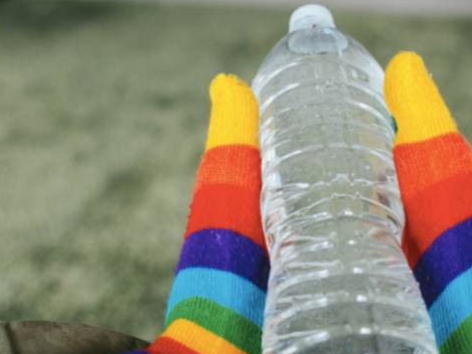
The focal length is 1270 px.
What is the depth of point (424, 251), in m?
0.812
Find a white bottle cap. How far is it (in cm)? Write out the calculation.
Pixel: (310, 17)
Opposite edges: (290, 19), (331, 15)
Size in the image = √((331 - 290)² + (19 - 15)²) = 41 px
True size ≈ 3.0 cm
Depth = focal length × true size / size in the image = 1270 × 3.0 / 41 = 92.9 cm
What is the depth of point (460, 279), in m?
0.776
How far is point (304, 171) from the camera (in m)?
0.825
